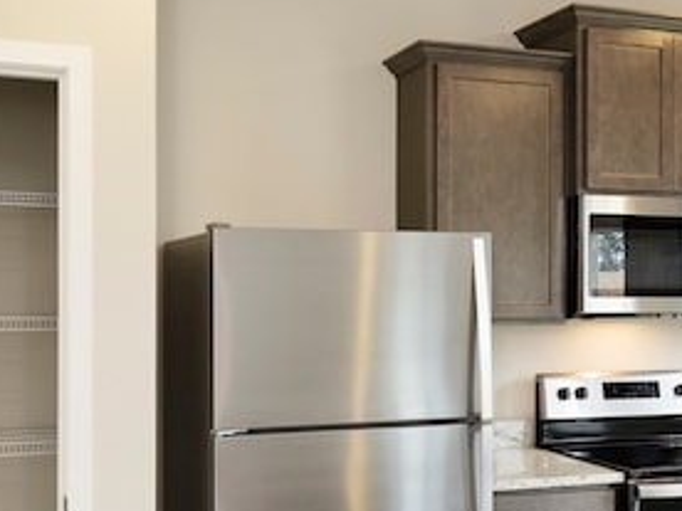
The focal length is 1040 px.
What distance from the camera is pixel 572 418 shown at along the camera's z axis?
3830 millimetres

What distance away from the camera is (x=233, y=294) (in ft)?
9.04

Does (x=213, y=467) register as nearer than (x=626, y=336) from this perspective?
Yes

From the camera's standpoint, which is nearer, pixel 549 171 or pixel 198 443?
pixel 198 443

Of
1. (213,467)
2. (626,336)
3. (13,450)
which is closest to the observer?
(213,467)

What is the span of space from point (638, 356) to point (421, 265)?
1.47m

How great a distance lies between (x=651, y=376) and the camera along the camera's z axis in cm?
395

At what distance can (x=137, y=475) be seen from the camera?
2668mm

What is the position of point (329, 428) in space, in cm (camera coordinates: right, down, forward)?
(-3, 47, 281)

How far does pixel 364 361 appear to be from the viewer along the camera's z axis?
2.85 metres

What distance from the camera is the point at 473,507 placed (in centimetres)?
293

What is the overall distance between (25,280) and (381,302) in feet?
4.12

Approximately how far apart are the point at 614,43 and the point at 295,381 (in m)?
1.70

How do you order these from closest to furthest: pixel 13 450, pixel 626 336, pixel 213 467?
pixel 213 467
pixel 13 450
pixel 626 336

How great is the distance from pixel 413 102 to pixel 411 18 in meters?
0.39

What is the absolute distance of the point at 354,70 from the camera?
12.2 ft

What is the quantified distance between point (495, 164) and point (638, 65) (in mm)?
628

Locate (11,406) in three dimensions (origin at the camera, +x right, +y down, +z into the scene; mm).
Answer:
(-1062, 488, 3382)

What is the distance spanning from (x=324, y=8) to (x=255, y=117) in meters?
0.47

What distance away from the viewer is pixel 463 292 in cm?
298

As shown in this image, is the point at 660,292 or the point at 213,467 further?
the point at 660,292

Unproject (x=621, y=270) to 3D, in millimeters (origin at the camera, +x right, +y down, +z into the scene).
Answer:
(981, 53, 3611)

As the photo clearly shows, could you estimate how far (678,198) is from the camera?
3.65 m
